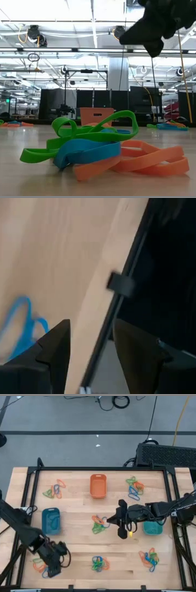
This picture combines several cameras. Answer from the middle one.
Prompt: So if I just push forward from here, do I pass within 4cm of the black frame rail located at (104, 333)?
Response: no

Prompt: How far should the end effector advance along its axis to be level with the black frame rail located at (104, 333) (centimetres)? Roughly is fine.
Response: 13cm

